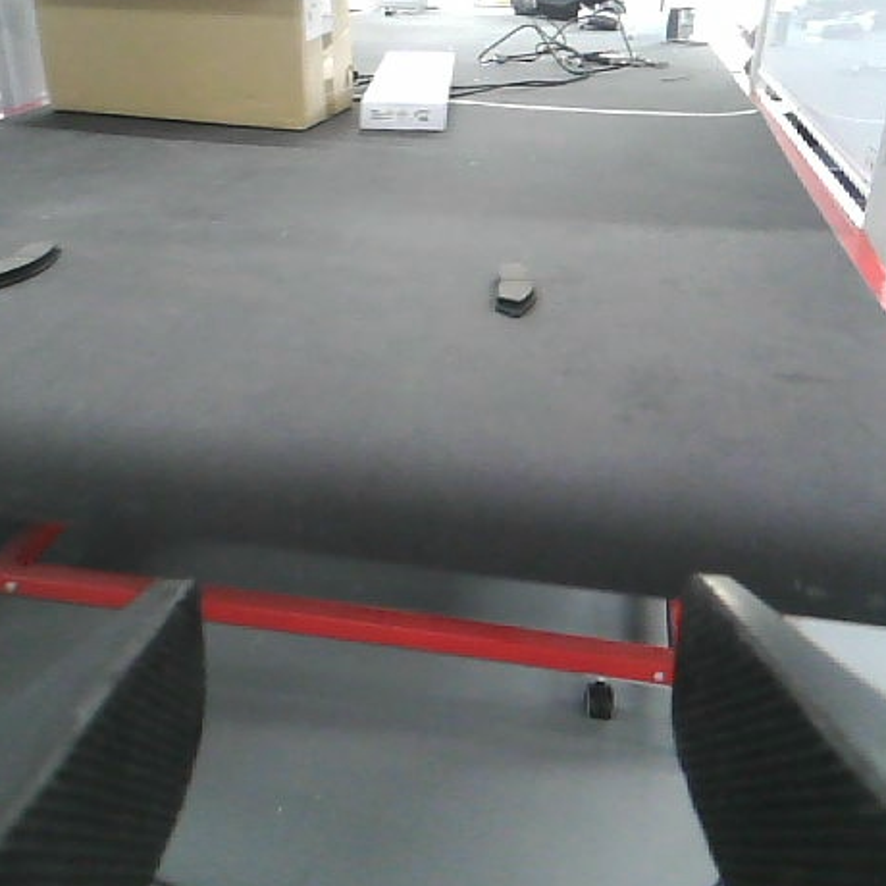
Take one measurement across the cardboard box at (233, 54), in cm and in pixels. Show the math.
Physical size ≈ 51.3 cm
Endpoints: (43, 54), (351, 54)
Size in pixels = 351 − 43 = 308 px
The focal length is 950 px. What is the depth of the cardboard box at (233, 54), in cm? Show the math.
Distance from the camera = focal length × physical size ÷ size in pixels = 950 × 51.3 ÷ 308 = 158.2 cm
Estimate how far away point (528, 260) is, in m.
1.004
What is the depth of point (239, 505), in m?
0.617
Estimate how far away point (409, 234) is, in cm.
107.6
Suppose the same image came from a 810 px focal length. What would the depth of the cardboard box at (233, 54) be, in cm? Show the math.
Distance from the camera = focal length × physical size ÷ size in pixels = 810 × 51.3 ÷ 308 = 134.9 cm
